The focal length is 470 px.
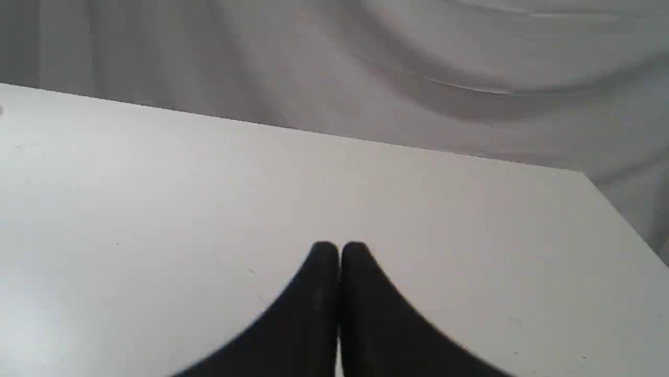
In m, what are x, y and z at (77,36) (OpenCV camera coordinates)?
(-0.722, -0.342, 1.327)

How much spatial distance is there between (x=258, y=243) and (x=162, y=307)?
0.105 m

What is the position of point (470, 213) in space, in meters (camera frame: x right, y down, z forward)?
(0.150, 0.060, 0.549)

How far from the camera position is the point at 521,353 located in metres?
0.374

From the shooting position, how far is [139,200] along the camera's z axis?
476 millimetres

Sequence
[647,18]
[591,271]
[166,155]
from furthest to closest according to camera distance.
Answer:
[647,18]
[166,155]
[591,271]

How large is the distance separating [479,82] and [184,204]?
108.8 centimetres

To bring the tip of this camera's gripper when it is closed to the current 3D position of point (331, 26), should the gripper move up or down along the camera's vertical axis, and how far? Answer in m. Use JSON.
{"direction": "up", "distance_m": 0.399}

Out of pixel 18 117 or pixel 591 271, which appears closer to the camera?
pixel 591 271

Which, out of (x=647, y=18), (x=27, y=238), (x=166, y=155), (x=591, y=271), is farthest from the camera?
(x=647, y=18)

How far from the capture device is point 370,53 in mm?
1350

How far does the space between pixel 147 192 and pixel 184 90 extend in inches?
38.31

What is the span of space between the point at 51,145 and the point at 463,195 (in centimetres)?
48.5

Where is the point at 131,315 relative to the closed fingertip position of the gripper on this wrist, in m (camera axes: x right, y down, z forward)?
(-0.153, 0.084, 0.233)

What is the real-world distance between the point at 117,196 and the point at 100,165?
6.8 cm

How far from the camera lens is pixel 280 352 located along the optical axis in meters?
0.067

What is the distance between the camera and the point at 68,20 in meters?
1.304

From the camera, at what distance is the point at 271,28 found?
1.320m

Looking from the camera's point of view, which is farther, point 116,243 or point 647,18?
point 647,18

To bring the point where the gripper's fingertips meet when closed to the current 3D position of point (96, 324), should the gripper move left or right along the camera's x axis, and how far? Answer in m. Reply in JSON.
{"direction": "left", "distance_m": 0.173}

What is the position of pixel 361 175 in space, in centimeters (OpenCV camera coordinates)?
(2.7, 1.8, 58.9)

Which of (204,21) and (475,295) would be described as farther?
(204,21)

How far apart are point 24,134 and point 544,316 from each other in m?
0.592

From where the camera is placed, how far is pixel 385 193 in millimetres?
558

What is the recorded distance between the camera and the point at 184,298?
0.374 m

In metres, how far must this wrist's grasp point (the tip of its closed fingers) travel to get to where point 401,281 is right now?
0.319

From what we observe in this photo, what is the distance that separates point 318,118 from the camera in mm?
1423
